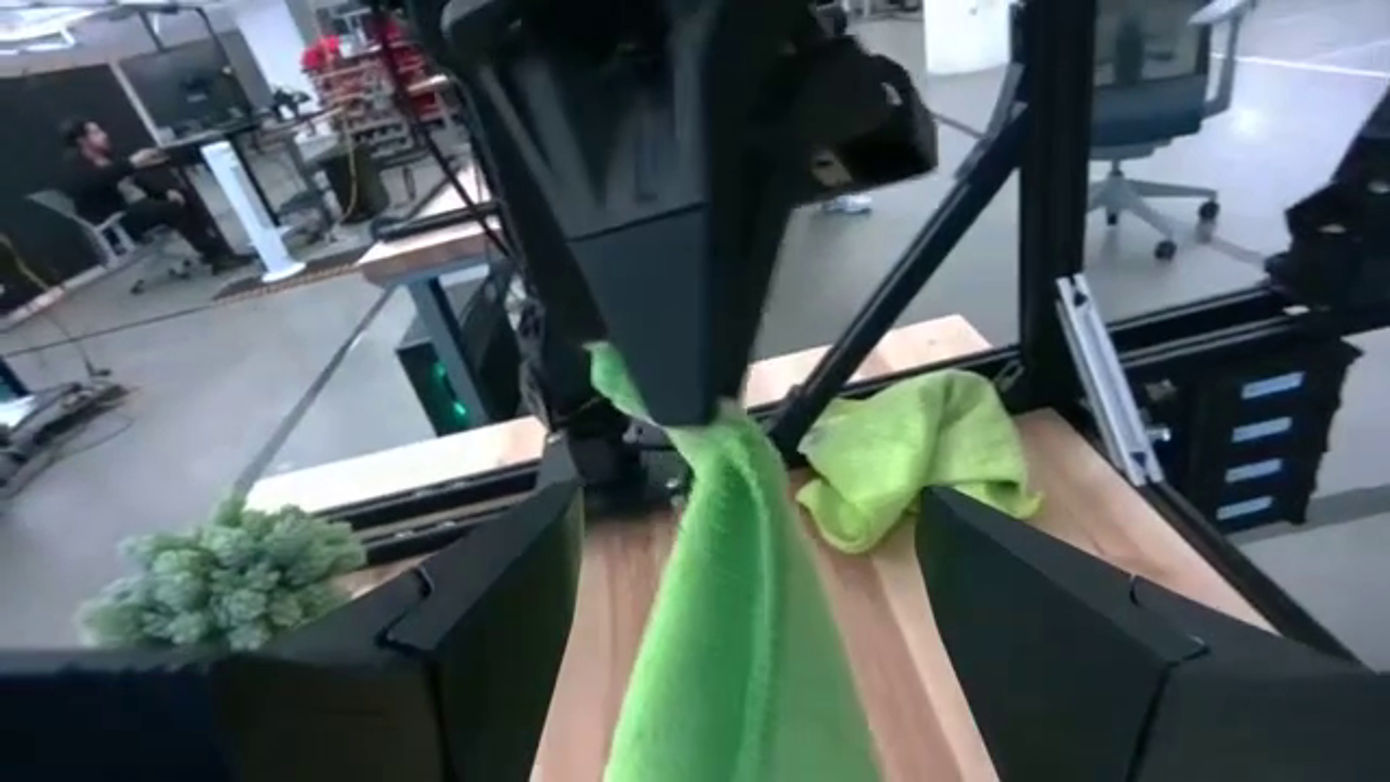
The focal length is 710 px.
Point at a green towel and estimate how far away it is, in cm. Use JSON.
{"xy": [895, 444], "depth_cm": 48.4}
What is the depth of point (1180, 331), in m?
0.557
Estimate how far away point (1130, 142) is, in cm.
208.5
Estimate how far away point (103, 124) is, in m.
4.517
